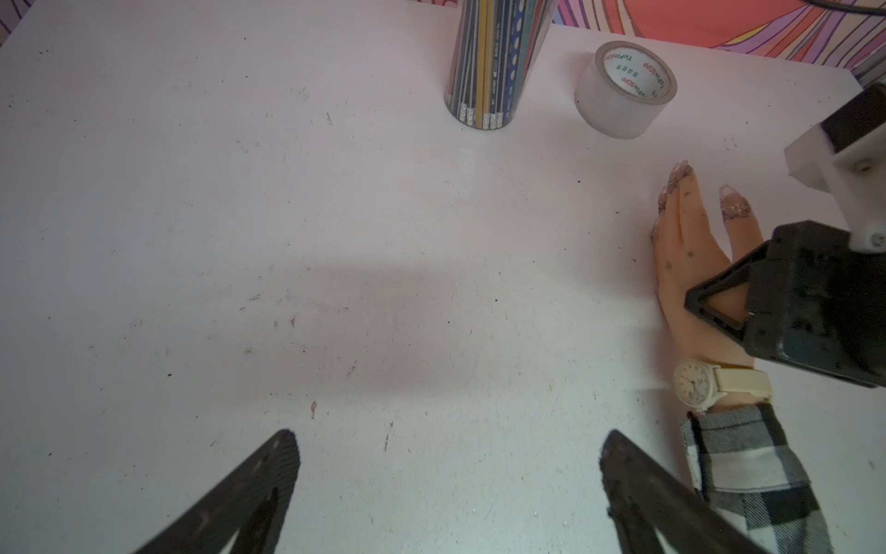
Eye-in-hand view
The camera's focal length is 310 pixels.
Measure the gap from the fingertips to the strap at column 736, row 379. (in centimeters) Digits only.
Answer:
22.4
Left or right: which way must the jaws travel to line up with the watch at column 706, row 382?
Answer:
right
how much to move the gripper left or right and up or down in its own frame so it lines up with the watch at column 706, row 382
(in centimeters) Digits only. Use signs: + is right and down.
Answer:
(18.1, 7.1)
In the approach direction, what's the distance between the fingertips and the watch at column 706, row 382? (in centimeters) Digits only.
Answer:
9.6
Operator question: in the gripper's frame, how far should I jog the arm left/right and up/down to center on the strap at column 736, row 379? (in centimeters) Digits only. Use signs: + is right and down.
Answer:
(19.5, 6.4)
